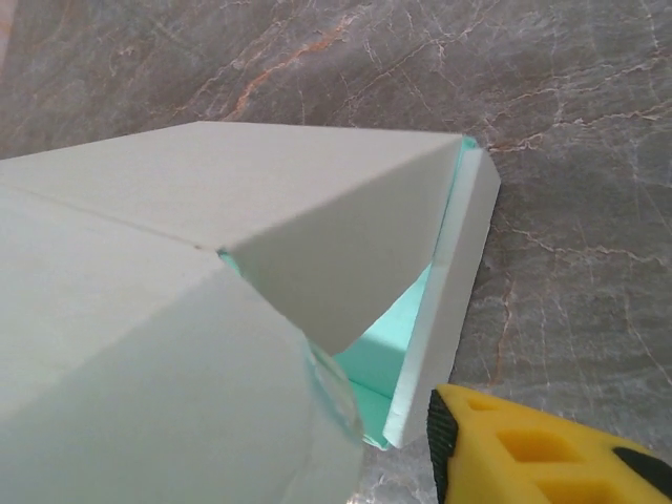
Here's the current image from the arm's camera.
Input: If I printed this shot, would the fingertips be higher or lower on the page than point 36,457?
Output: higher
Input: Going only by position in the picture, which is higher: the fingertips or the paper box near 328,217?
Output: the paper box near 328,217
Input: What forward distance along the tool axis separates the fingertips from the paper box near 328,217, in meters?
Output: 0.012
